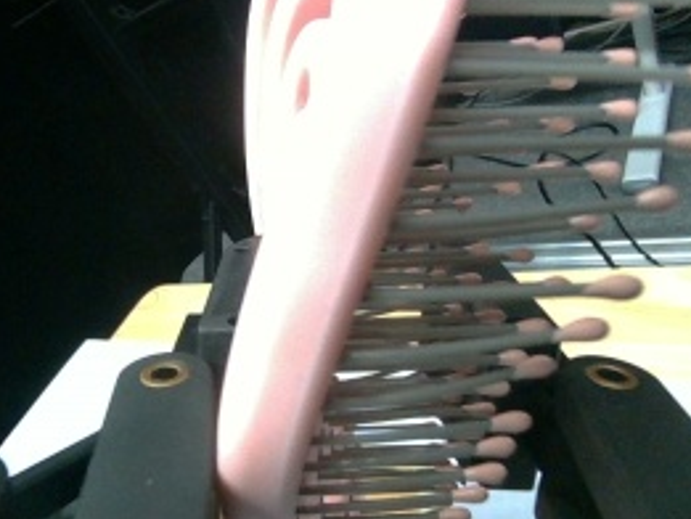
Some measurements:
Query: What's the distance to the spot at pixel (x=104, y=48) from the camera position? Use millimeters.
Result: Roughly 1242 millimeters.
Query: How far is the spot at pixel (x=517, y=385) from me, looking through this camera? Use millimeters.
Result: Estimated at 79 millimeters.
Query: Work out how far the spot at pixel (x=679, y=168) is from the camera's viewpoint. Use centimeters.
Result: Close to 131.1 centimeters.
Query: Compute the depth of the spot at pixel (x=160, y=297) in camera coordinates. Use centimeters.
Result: Somewhere near 61.5 centimeters.
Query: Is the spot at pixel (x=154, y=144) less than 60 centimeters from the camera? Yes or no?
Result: No.
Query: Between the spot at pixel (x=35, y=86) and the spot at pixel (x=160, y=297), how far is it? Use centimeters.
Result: Just about 83.3 centimeters.
